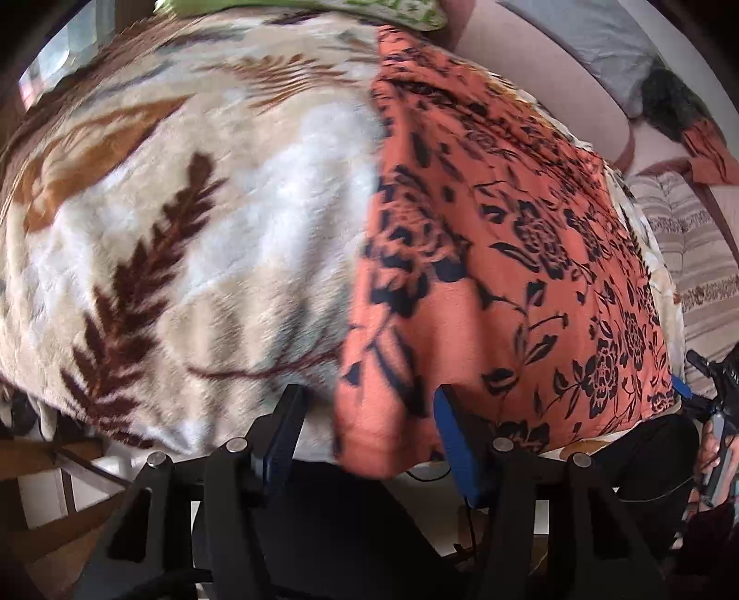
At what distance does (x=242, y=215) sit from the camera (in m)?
0.123

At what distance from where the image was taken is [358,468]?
0.110m

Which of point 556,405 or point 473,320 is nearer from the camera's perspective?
point 473,320

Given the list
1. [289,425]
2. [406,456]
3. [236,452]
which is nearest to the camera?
[236,452]

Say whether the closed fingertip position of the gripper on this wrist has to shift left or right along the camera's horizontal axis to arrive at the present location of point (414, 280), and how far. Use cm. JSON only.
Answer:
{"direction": "right", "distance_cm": 2.0}

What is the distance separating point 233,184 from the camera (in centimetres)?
12.5

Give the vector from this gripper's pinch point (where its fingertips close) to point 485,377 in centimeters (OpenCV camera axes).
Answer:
(6.0, -0.4, 0.3)

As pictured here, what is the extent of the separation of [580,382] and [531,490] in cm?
17.8

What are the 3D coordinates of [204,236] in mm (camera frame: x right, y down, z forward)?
(-79, -39, 116)

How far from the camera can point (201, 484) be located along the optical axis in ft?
0.198

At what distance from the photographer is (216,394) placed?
0.112 metres

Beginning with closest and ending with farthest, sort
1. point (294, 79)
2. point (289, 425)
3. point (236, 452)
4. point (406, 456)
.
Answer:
1. point (236, 452)
2. point (289, 425)
3. point (406, 456)
4. point (294, 79)

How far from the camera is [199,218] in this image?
11.7cm

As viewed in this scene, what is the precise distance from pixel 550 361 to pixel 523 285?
0.057 m

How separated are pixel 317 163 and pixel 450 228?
7.6 centimetres

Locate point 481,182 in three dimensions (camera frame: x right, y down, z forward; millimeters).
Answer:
(84, -101, 182)

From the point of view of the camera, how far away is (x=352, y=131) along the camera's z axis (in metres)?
0.130

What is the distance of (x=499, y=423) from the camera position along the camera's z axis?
14.2 cm

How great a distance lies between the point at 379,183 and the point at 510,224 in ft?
0.369

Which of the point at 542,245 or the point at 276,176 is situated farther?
the point at 542,245

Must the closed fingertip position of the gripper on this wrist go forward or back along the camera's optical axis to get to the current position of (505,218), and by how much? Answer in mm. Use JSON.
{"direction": "forward", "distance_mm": 49}

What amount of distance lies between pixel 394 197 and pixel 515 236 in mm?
110

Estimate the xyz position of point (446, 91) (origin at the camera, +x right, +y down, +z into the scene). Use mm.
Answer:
(79, -230, 212)

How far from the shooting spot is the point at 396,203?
119 millimetres

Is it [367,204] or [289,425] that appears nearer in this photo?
[289,425]

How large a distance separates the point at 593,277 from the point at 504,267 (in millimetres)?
143

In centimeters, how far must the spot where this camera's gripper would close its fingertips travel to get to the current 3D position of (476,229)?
11.6
